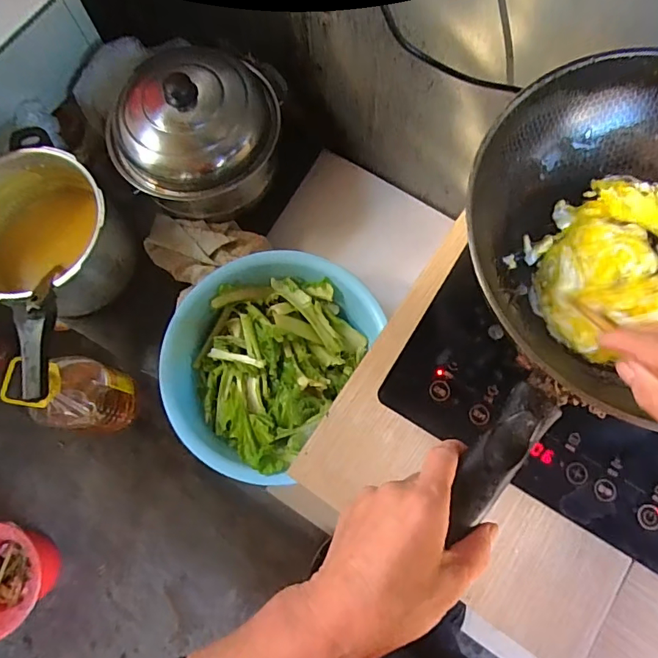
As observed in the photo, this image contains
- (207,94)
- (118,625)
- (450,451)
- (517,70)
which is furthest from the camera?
(118,625)

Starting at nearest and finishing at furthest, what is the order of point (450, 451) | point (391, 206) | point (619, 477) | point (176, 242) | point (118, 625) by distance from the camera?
point (450, 451), point (619, 477), point (176, 242), point (391, 206), point (118, 625)

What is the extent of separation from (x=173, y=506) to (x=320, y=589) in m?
1.111

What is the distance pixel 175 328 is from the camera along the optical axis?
69.2 centimetres

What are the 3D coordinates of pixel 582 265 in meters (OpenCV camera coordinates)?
(0.228, -0.057, 0.441)

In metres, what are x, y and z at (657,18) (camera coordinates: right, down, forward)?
(0.290, -0.275, 0.433)

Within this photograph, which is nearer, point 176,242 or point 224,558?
point 176,242

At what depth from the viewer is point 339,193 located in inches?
33.62

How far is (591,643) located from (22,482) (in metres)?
1.329

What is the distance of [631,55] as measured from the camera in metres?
0.410

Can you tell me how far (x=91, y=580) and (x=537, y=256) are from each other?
3.968 feet

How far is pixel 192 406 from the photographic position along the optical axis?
27.67 inches

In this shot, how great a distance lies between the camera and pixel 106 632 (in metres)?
1.132

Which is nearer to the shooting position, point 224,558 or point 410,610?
point 410,610

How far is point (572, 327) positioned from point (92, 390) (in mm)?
1190

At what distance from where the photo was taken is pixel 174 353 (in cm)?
69.3

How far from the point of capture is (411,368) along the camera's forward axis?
16.90 inches

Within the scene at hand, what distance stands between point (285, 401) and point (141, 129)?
46.4 centimetres

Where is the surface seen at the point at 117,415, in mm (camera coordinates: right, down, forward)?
(-524, 214, 1212)

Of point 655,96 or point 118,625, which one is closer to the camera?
point 655,96

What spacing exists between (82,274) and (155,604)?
0.900 m

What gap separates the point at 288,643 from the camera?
25.1 cm

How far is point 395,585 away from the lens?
0.841ft
